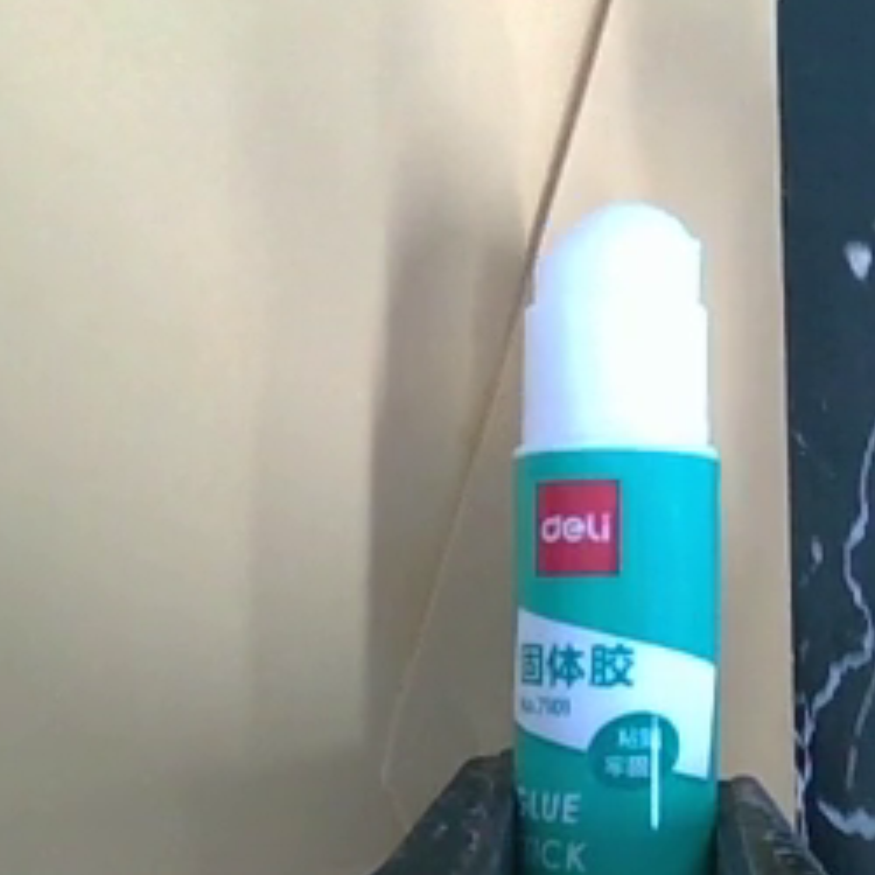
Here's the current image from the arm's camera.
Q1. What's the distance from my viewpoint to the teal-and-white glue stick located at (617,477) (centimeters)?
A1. Estimated at 12.2 cm.

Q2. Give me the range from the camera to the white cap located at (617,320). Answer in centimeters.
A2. Approximately 12.3 cm.

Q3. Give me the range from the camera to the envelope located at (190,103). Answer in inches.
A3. The envelope located at (190,103) sits about 5.1 in away.

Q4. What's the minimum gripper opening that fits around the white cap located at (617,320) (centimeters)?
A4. 1.7 cm

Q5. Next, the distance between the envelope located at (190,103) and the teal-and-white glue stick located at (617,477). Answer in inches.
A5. Roughly 2.2 in in a straight line.

